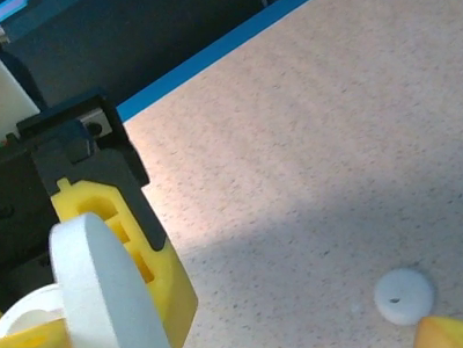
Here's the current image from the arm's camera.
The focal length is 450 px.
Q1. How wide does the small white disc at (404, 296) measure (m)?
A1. Looks like 0.050 metres.

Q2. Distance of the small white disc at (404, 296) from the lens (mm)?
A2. The depth is 381 millimetres.

